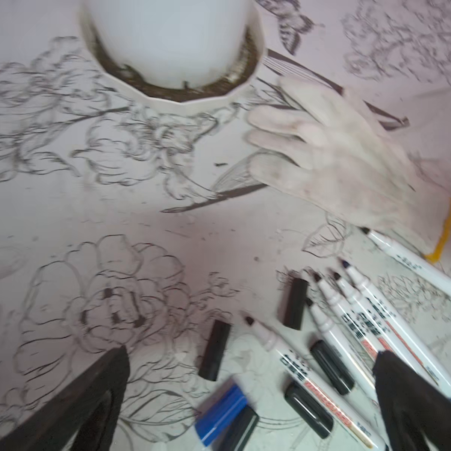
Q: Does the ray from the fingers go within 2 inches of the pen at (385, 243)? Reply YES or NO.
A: NO
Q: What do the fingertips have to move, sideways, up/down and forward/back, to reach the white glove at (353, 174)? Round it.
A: Right: 4 inches, up: 1 inch, forward: 7 inches
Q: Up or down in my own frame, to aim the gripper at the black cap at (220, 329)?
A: Down
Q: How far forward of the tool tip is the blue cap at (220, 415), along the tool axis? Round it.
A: 1 inch
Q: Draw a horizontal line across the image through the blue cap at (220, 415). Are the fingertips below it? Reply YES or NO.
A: NO
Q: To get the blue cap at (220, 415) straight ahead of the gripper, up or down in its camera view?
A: Down
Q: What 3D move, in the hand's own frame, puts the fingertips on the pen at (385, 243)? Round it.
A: Right: 5 inches, down: 1 inch, forward: 5 inches
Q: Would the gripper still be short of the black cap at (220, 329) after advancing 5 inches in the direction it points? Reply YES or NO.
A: NO
